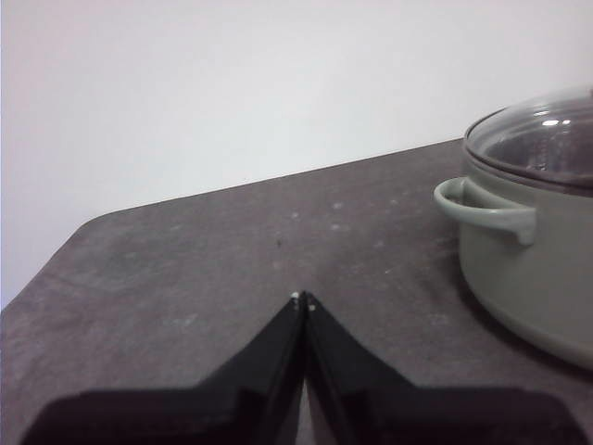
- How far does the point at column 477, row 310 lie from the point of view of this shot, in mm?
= 358
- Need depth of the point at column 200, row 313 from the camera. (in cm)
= 42.6
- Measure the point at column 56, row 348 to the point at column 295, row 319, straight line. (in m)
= 0.403
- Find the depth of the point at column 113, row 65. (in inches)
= 26.7
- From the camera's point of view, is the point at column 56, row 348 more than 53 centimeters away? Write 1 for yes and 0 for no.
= 0
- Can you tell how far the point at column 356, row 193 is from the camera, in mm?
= 641
